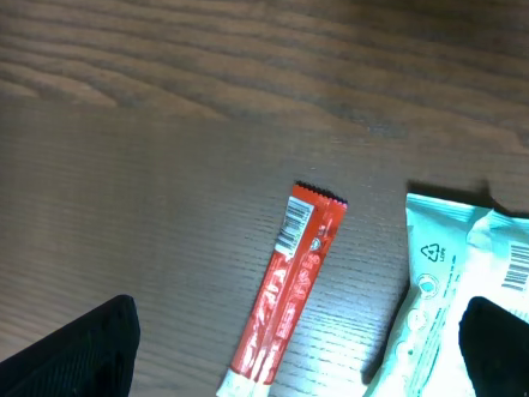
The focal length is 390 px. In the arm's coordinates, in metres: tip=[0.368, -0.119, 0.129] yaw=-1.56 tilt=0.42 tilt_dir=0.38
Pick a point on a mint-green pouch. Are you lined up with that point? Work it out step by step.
Mint-green pouch: pixel (488, 254)
Where the gripper would land: (330, 224)
Gap right in the image ≈ 0.081 m
Gap up in the image ≈ -0.009 m
Image right, in the arm's axes = (cos(yaw), sin(yaw)) = (cos(-1.56), sin(-1.56)) = (0.011, -1.000)
Image up, in the arm's axes = (-sin(yaw), cos(yaw)) = (1.000, 0.011)
Move = gap right * image right + gap up * image up = 0.081 * (0.011, -1.000) + (-0.009) * (1.000, 0.011) = (-0.008, -0.081) m
Target = tip + move = (0.368, -0.119) + (-0.008, -0.081) = (0.360, -0.200) m
Length of the move = sqrt((-0.008)^2 + (-0.081)^2) = 0.081 m
Lined up (within 0.02 m)? 0.081 >= 0.02, so no
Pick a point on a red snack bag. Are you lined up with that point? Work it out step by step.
Red snack bag: pixel (314, 211)
Where the gripper would land: (330, 224)
Gap right in the image ≈ -0.010 m
Gap up in the image ≈ 0.007 m
Image right, in the arm's axes = (cos(yaw), sin(yaw)) = (cos(-1.56), sin(-1.56)) = (0.011, -1.000)
Image up, in the arm's axes = (-sin(yaw), cos(yaw)) = (1.000, 0.011)
Move = gap right * image right + gap up * image up = -0.010 * (0.011, -1.000) + 0.007 * (1.000, 0.011) = (0.007, 0.010) m
Target = tip + move = (0.368, -0.119) + (0.007, 0.010) = (0.375, -0.109) m
Length of the move = sqrt(0.007^2 + 0.010^2) = 0.012 m
Lined up (within 0.02 m)? 0.012 < 0.02, so yes
